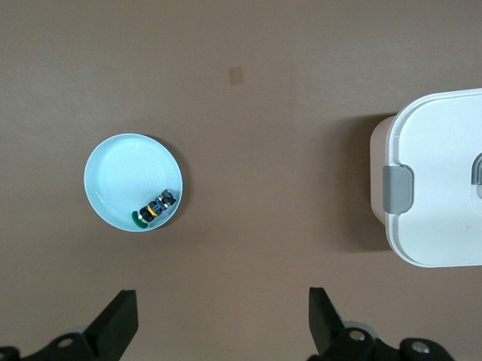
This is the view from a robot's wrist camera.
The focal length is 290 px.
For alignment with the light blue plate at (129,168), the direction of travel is left.
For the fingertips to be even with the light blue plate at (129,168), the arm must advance 15.3 inches.
